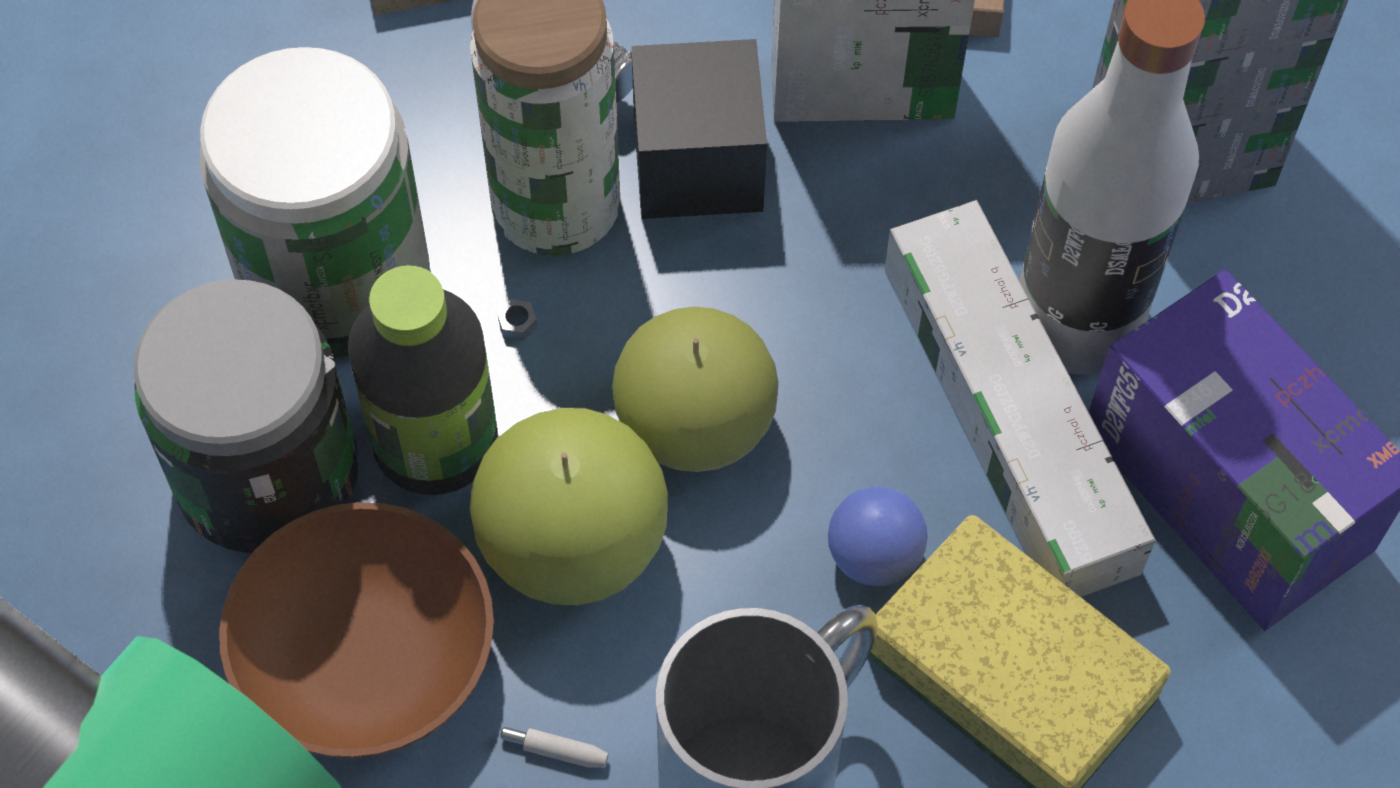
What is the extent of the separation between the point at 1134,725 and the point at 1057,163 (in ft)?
0.782

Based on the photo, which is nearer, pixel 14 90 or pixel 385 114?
pixel 385 114

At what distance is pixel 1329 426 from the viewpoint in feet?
3.327

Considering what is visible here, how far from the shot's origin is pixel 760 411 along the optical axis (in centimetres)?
105.1

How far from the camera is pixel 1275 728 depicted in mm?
1035

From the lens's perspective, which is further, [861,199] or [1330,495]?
[861,199]

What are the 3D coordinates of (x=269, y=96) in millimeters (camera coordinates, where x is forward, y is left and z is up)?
(1028, 181, 125)

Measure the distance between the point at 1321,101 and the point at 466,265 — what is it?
0.420m

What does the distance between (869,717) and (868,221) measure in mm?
247

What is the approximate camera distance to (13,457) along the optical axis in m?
1.091

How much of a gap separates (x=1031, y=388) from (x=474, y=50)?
281 mm

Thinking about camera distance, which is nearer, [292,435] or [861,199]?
[292,435]

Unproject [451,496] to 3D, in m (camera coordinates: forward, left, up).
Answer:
(1.084, 0.110, -0.045)

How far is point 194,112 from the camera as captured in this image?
3.865 feet

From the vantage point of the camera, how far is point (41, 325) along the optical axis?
112.3cm

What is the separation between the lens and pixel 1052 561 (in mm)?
1037

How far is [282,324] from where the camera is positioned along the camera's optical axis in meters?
1.000
